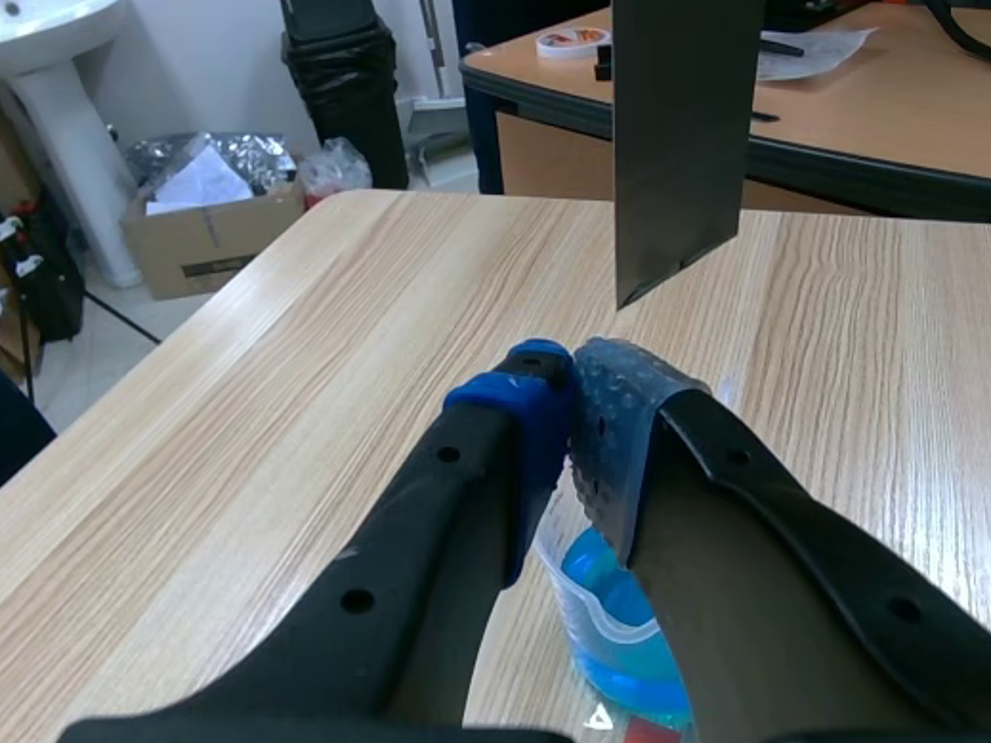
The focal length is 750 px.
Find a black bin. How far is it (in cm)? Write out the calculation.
Location: (340, 46)
Edges: (298, 89), (395, 80)
Span in the image = sqrt((395 - 298)^2 + (89 - 80)^2) = 97 px
True span ≈ 27.9 cm
Distance = focal length * true span / span in the image = 750 * 27.9 / 97 = 215.7 cm
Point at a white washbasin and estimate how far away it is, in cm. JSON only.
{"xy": [8, 18], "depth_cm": 186.6}
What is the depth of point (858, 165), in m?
0.567
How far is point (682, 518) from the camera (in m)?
0.097
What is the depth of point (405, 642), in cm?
6.6
